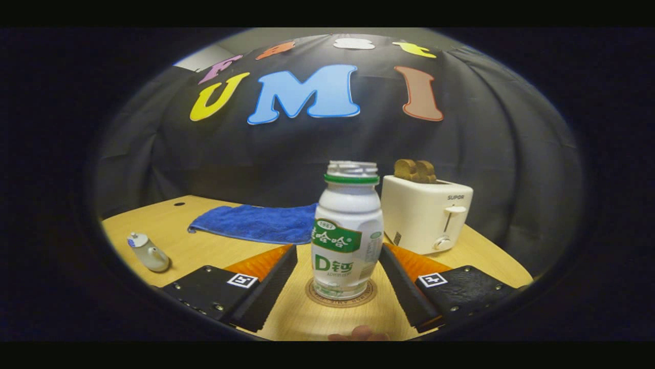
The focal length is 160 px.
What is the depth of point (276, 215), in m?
0.379
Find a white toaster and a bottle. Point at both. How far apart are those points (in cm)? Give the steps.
White toaster: pixel (423, 206), depth ≈ 21.5 cm
Bottle: pixel (349, 226), depth ≈ 10.7 cm
Gap in the image plane ≈ 14.1 cm
Depth gap = 21.5 - 10.7 = 10.8 cm
Total distance = √(gap in the image plane² + depth gap²) = √(14.1² + 10.8²) = 17.8 cm
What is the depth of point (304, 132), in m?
0.394
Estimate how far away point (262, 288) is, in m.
0.067
